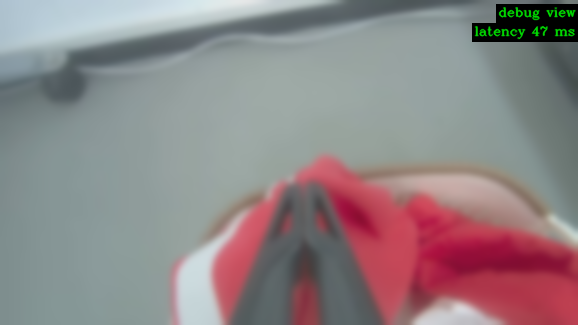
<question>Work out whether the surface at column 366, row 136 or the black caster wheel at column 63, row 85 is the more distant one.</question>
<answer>That's the black caster wheel at column 63, row 85.</answer>
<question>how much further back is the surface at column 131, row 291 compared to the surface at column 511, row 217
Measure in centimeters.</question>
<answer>Roughly 15.5 cm.</answer>
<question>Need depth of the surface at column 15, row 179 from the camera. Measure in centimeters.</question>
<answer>Estimated at 51.0 cm.</answer>
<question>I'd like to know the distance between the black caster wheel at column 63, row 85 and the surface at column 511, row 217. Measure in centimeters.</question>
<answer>About 65.9 cm.</answer>
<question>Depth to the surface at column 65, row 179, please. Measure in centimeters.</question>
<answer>Looks like 49.6 cm.</answer>
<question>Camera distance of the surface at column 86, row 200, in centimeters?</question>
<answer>Depth: 47.4 cm.</answer>
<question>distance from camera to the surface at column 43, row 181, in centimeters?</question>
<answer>The surface at column 43, row 181 sits about 50.0 cm away.</answer>
